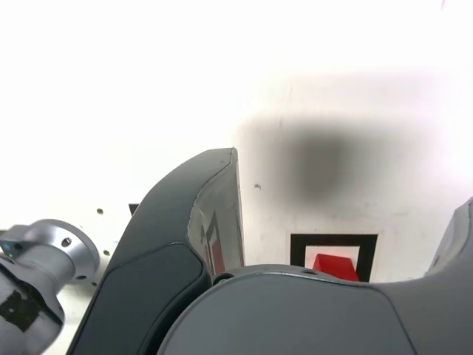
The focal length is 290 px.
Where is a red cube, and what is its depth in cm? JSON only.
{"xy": [337, 265], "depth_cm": 33.4}
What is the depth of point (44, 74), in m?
0.28
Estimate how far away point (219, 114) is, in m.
0.28
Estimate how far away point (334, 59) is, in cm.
24.9
